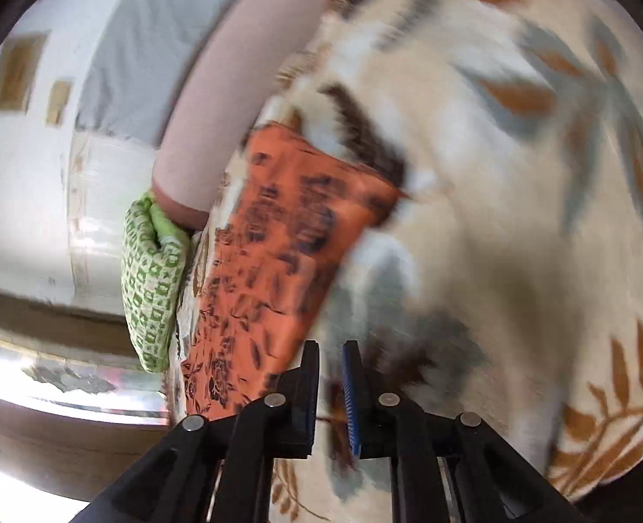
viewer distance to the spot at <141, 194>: 85 cm
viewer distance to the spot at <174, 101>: 55 cm
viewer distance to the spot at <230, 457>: 5 cm
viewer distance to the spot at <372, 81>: 21 cm
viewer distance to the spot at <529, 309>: 9 cm
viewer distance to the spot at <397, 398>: 8 cm
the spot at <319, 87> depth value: 30 cm
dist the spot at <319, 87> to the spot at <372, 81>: 12 cm
